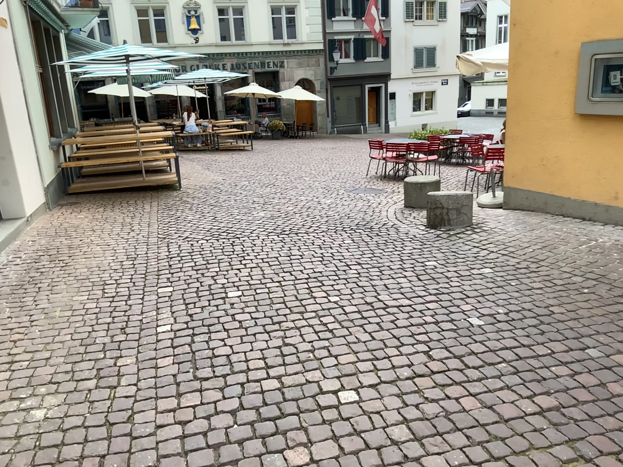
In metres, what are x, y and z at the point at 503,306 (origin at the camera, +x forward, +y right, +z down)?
(3.49, 1.33, 0.49)

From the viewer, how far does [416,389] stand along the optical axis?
2539mm

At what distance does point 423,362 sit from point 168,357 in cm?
144

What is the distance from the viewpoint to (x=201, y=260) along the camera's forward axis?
4.72m

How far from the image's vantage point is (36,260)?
493 centimetres

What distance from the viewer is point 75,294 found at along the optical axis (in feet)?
13.1

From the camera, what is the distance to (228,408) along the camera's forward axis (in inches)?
96.7

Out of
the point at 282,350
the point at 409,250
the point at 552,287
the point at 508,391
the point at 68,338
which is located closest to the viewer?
the point at 508,391

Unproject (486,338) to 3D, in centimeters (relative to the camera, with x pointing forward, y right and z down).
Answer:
(304, 106, 61)

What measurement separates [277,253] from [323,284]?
0.97 metres

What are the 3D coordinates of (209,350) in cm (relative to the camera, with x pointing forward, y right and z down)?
(304, -57, 68)

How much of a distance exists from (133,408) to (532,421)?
1.83 metres

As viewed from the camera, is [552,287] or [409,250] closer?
[552,287]

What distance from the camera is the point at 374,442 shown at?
7.12ft

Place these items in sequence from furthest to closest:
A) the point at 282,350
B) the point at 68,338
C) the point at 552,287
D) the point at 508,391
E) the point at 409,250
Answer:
the point at 409,250 → the point at 552,287 → the point at 68,338 → the point at 282,350 → the point at 508,391

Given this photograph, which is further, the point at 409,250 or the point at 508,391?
the point at 409,250

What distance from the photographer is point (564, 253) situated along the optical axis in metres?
4.68

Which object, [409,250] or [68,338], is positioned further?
[409,250]

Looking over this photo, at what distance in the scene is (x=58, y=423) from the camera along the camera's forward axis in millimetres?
2363

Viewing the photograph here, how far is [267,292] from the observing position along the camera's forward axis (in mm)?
3914

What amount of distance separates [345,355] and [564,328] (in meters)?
1.37

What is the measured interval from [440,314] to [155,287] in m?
2.18

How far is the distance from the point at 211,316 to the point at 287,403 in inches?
47.5
